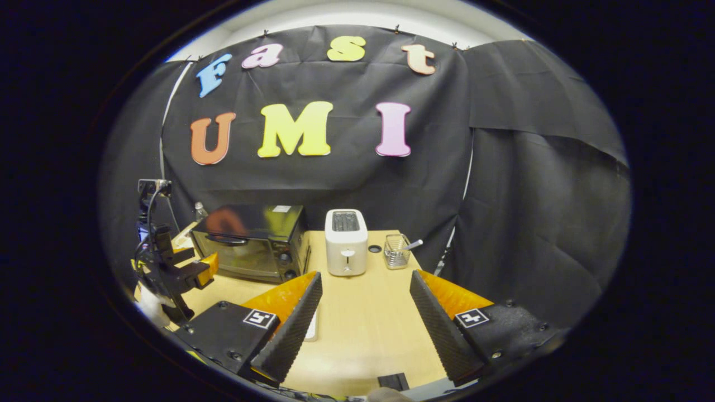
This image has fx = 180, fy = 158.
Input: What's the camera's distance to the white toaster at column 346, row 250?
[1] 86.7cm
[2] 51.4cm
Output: 2
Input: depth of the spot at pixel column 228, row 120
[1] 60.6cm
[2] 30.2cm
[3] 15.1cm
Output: 1
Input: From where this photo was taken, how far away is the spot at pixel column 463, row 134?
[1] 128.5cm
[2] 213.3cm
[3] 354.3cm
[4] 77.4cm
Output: 4
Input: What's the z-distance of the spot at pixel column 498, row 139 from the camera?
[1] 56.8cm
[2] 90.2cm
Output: 1
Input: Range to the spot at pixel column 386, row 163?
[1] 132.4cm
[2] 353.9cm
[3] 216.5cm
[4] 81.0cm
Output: 4
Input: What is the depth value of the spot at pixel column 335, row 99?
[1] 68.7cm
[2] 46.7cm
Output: 1
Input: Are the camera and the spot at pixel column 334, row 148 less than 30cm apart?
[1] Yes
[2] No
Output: 2
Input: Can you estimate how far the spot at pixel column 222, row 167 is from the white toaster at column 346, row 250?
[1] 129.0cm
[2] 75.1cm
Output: 2
